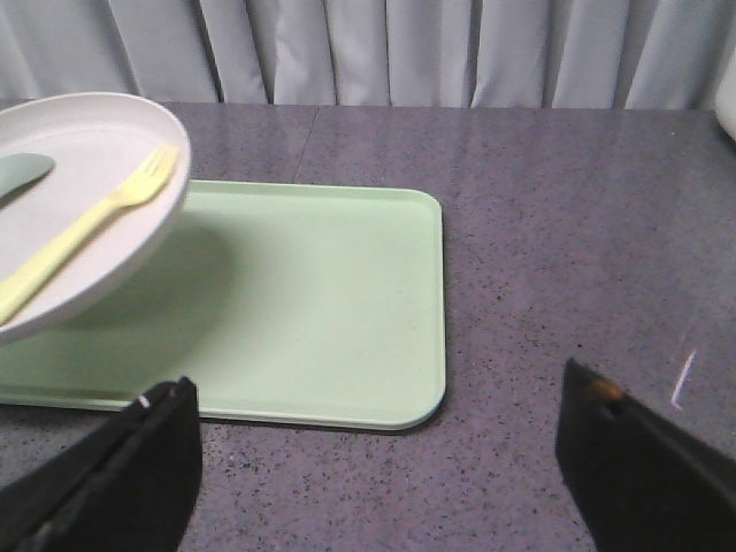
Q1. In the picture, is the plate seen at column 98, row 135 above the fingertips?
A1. Yes.

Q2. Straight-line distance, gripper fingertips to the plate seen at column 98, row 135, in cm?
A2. Close to 40.6 centimeters.

